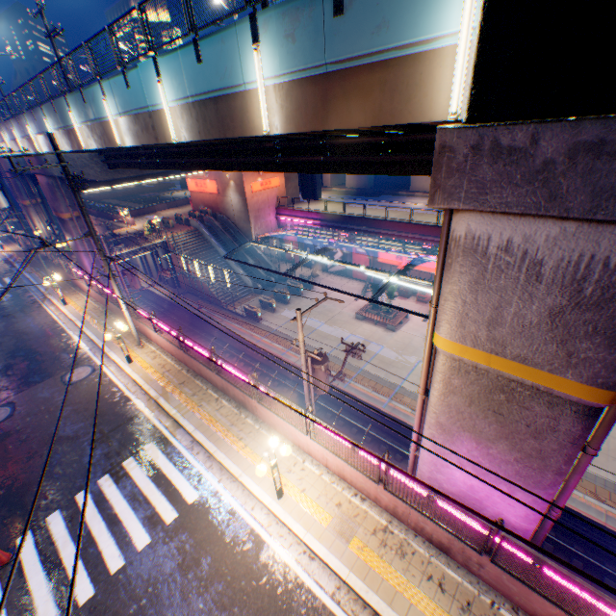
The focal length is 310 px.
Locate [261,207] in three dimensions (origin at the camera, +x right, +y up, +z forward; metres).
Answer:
(-5.67, 12.22, 37.41)

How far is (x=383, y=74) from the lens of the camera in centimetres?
613

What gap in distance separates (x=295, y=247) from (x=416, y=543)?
114 ft

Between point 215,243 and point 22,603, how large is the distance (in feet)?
105

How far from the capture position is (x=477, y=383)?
6.91m

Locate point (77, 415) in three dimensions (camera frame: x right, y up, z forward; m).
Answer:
(-9.64, -4.49, 12.88)

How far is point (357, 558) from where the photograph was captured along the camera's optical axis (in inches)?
304

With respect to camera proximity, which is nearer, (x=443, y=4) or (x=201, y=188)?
(x=443, y=4)

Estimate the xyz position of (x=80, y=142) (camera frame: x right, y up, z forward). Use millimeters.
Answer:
(-13061, 9471, 17672)

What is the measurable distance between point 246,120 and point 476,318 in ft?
26.6

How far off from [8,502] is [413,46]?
649 inches

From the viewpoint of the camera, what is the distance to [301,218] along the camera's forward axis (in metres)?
37.0

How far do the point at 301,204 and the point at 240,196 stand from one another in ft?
36.1

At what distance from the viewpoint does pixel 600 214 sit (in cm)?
436

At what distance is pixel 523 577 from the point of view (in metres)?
6.39

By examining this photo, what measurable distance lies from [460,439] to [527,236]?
17.6ft

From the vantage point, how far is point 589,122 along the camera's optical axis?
405cm

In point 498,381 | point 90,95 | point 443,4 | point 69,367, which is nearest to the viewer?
point 443,4

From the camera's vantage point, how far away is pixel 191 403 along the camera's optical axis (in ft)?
41.6

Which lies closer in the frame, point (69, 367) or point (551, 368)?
point (551, 368)

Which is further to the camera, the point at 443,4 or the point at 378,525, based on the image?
the point at 378,525

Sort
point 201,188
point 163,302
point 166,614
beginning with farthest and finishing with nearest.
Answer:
point 201,188, point 163,302, point 166,614

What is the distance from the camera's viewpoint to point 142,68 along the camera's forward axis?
10977 millimetres
